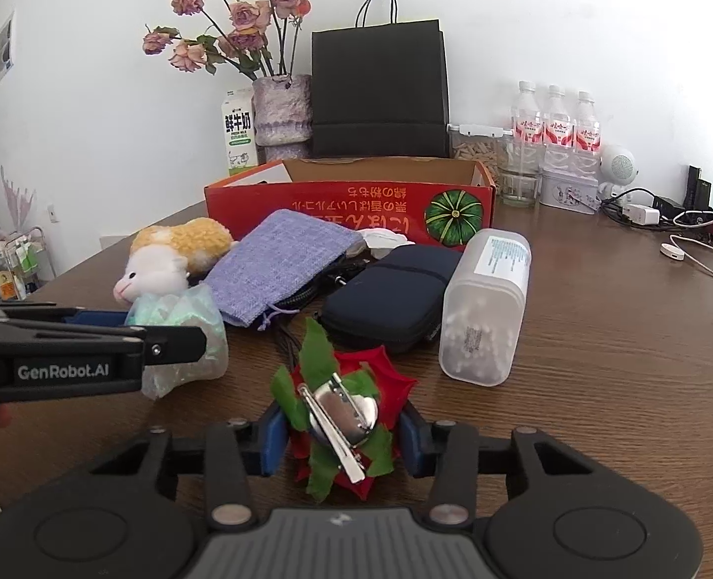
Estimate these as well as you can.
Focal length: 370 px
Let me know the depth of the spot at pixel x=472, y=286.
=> approx. 172 millimeters
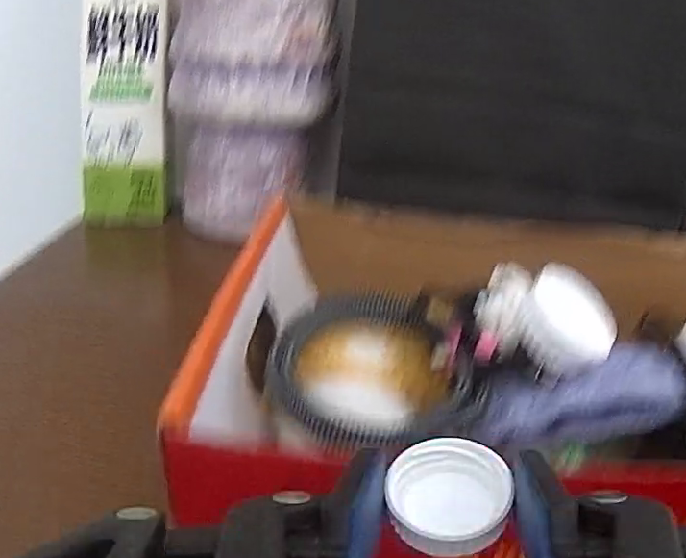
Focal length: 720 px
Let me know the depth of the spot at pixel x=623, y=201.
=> approx. 489 millimeters
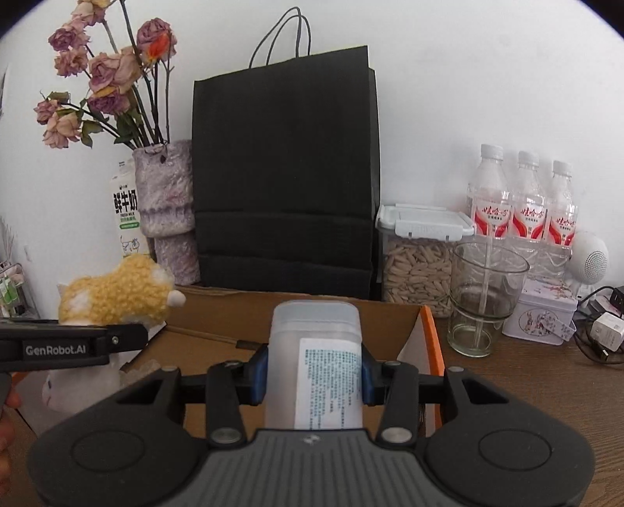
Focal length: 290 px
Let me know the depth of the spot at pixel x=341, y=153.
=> approx. 294 millimeters
